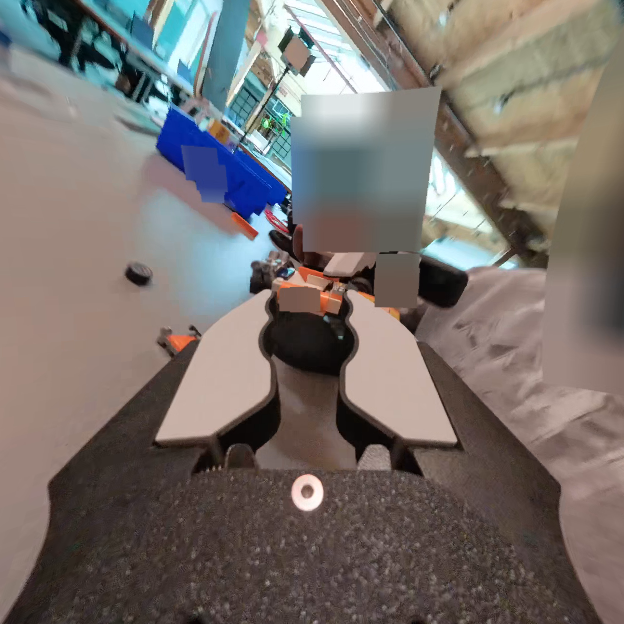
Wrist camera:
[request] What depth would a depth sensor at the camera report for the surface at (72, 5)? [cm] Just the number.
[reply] 213
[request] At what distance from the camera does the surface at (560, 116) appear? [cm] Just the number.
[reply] 309
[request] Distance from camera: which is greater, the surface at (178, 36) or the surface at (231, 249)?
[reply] surface at (178, 36)
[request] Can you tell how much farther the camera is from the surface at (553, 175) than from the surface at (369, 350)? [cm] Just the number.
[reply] 378
